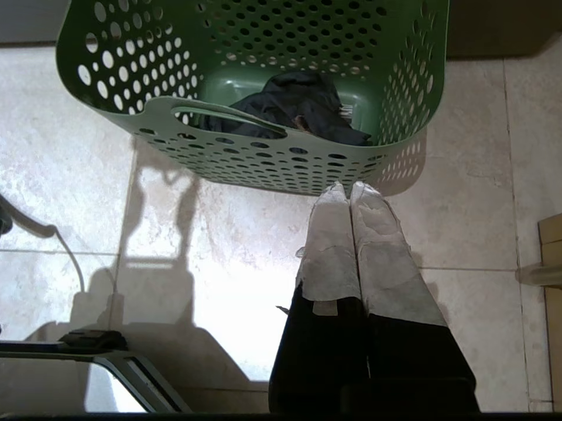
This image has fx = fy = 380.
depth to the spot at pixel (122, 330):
0.62 metres
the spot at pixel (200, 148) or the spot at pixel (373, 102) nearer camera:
the spot at pixel (200, 148)
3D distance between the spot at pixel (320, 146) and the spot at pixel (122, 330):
0.46 metres
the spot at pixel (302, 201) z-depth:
0.63 metres
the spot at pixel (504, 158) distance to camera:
0.61 metres
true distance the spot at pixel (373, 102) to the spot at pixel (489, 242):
0.30 metres
